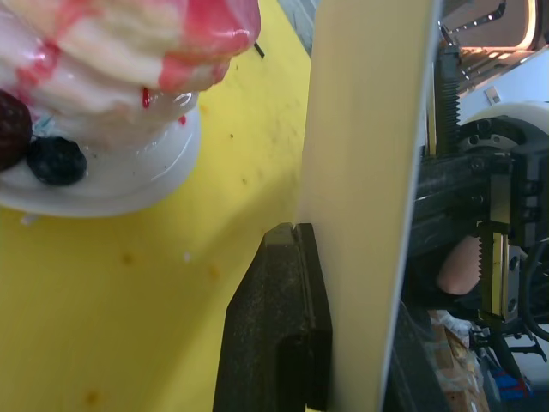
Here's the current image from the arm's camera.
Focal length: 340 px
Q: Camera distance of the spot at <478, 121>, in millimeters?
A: Depth: 148 millimeters.
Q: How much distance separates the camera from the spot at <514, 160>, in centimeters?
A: Approximately 12.3 centimeters.
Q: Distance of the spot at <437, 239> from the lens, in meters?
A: It's about 0.128 meters away.
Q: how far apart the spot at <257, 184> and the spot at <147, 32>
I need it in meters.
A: About 0.128 meters apart.
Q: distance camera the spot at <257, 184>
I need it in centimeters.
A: 20.1 centimeters or so.
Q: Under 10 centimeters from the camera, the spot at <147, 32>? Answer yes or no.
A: yes
